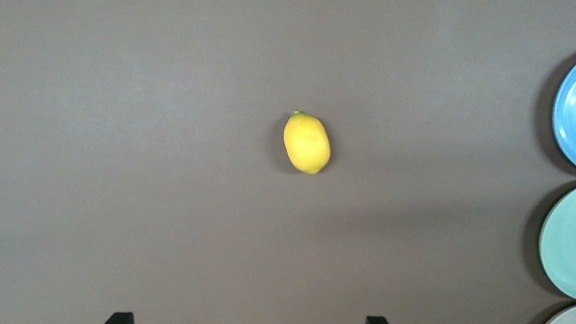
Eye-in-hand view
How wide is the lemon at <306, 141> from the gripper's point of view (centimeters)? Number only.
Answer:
6.1
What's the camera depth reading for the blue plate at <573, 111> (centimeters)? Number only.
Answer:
58.0
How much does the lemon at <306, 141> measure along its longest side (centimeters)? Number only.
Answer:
9.3
